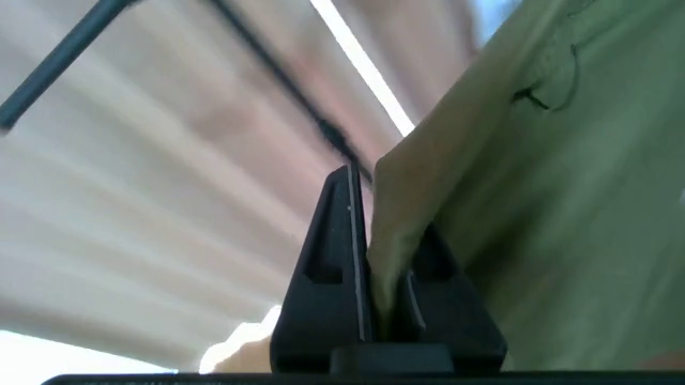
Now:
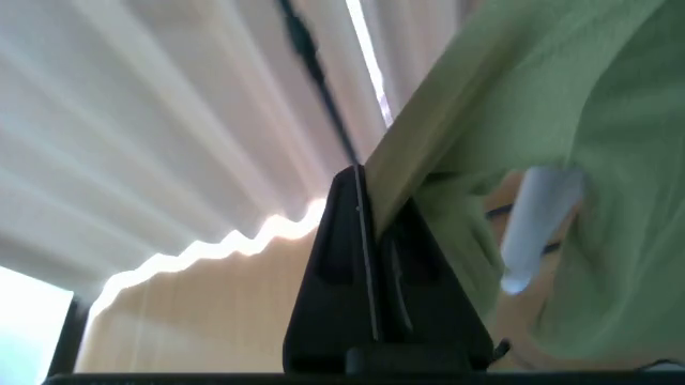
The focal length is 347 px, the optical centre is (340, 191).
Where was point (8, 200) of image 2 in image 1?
[118, 302]
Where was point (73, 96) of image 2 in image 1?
[158, 211]
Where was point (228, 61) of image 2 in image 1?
[275, 153]
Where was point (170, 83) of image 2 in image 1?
[231, 182]
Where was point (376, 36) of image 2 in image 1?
[399, 101]
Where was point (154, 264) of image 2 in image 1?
[240, 336]
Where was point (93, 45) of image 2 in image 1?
[168, 168]
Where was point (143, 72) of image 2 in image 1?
[209, 178]
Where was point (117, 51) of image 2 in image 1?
[186, 168]
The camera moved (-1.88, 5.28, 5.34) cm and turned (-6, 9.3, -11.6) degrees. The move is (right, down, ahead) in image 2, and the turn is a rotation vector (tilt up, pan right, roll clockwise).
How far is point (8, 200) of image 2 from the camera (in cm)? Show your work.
Same point in image 1: (118, 302)
Lens distortion: too large to triangulate
Depth by eye ≈ 87.4 cm
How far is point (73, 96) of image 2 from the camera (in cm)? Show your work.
Same point in image 1: (158, 211)
Lens distortion: small
Corrected for the turn = (158, 211) rotated by (6, -9.3, 11.6) degrees = (81, 128)
Disparity in y = 128 - 96 = 32 px
Pixels from centre = 128 - 191 = -63 px
Depth = (focal length · move down - pixels from centre · move ahead) / disparity = (347 · 5.28 - (-63) · 5.34) / 32 = (1832.16 - (-336.42)) / 32 = 2168.58 / 32 = 67.8 cm
